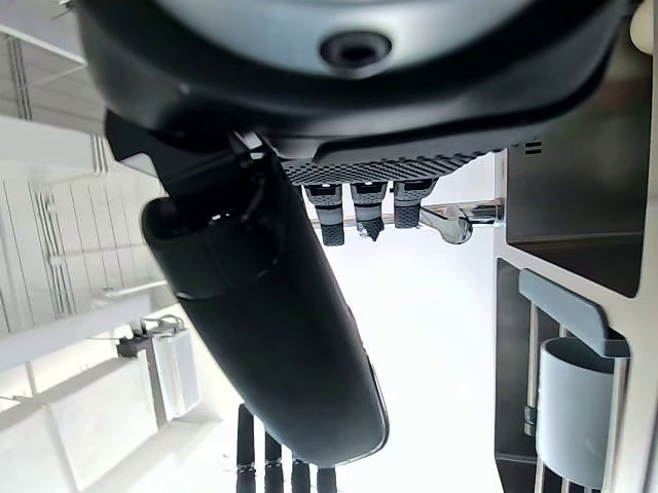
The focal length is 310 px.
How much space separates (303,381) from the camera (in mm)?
75

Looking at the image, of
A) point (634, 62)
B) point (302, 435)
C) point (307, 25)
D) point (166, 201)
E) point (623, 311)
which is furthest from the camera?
point (634, 62)

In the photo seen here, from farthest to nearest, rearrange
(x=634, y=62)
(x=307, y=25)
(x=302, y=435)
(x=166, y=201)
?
(x=634, y=62)
(x=302, y=435)
(x=166, y=201)
(x=307, y=25)

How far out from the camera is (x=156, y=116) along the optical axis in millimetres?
47

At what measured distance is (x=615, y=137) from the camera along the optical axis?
1.207 feet

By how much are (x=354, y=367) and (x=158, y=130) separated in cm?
6.6

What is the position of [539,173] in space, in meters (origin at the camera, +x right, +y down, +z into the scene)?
(0.279, -0.114, 0.406)

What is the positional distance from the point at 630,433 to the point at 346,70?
0.844ft

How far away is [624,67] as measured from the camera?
1.149ft

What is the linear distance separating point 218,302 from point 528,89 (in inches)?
2.46

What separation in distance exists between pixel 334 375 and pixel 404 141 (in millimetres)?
55

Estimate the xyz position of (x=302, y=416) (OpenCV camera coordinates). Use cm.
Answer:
(-0.6, 4.3, 8.4)

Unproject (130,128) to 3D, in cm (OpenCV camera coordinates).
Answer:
(-3.2, -2.1, 5.1)

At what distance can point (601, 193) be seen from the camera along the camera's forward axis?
38.3cm

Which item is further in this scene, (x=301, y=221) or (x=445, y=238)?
(x=445, y=238)

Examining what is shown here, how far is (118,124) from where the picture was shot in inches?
1.99

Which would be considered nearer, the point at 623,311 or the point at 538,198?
the point at 623,311

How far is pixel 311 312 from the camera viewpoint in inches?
2.61

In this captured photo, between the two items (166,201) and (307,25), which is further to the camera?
(166,201)

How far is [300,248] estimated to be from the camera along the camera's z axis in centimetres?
6.4

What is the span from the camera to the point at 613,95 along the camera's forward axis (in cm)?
36.0

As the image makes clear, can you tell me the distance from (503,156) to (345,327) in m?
0.45
